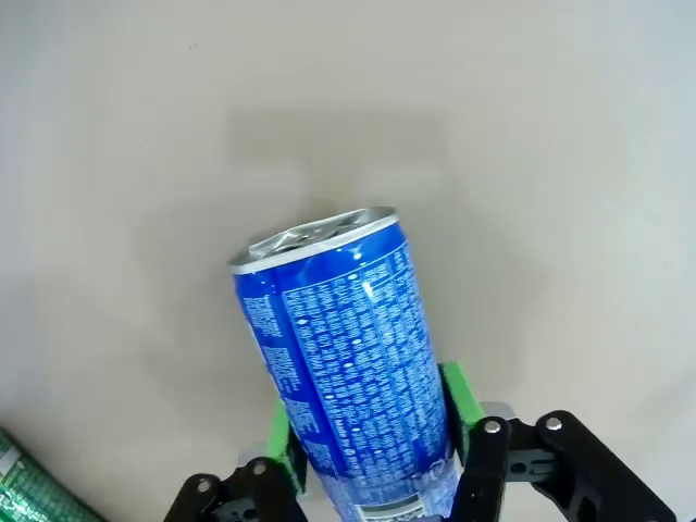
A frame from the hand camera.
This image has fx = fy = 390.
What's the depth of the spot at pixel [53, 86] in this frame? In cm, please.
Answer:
10 cm
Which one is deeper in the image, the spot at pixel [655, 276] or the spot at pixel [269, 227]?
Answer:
The spot at pixel [655, 276]
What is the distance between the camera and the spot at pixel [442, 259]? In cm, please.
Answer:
14 cm
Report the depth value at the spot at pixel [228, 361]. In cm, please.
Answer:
15 cm
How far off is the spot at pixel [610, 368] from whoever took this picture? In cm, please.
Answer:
17 cm
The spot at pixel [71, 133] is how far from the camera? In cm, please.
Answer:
11 cm
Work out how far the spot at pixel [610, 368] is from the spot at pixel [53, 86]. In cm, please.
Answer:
28 cm
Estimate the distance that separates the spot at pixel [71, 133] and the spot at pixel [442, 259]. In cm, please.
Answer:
15 cm
